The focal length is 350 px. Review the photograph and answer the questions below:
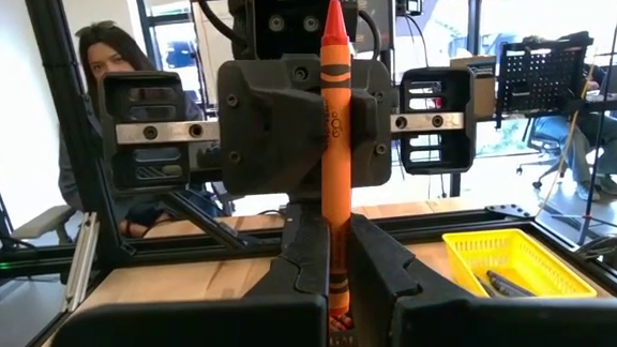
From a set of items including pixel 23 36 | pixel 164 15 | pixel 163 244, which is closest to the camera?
pixel 163 244

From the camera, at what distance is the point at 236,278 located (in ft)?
1.780

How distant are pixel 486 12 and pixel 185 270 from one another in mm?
3741

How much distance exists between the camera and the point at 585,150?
250.7 centimetres

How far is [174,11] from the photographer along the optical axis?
9.942 feet

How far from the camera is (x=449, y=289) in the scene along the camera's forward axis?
6.1cm

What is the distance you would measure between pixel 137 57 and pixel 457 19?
3.152 metres

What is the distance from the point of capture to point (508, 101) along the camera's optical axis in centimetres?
203.0

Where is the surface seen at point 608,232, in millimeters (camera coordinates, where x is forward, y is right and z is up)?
(2140, 1876, -372)

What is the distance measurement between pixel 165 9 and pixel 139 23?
253mm

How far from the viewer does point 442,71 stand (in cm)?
18.4

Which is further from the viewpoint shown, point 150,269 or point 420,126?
point 150,269

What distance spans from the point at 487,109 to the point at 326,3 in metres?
2.237

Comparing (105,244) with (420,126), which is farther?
(105,244)

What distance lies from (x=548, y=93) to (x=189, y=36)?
2823 millimetres

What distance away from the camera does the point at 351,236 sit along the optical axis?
3.49 inches

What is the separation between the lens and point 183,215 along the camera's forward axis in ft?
1.888

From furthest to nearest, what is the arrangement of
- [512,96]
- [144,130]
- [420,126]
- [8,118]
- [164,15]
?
[164,15] → [8,118] → [512,96] → [420,126] → [144,130]

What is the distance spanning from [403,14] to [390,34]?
30.4cm

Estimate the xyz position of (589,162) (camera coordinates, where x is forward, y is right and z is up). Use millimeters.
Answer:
(2554, 2100, 84)

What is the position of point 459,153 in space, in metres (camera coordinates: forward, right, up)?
(0.190, 0.083, 0.011)

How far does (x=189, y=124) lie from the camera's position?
16.1 cm

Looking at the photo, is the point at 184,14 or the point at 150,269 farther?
the point at 184,14
